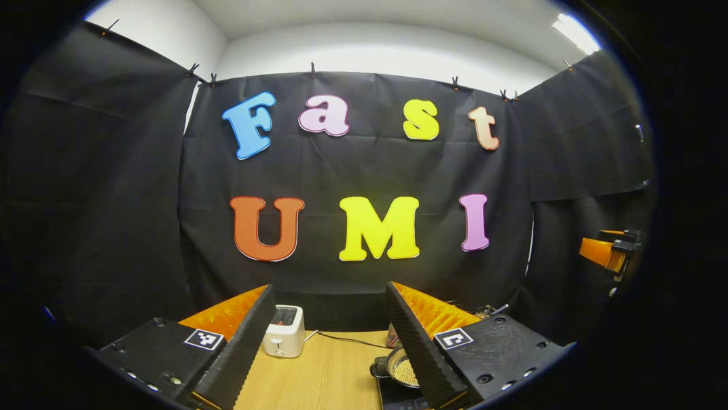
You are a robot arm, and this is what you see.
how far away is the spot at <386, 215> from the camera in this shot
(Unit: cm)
88.8 cm
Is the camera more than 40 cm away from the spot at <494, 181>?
yes
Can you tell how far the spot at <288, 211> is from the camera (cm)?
81.5 cm
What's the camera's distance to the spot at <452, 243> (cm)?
93.9 cm
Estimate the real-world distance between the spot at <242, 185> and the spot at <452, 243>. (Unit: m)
0.964 m
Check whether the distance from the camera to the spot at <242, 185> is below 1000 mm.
yes
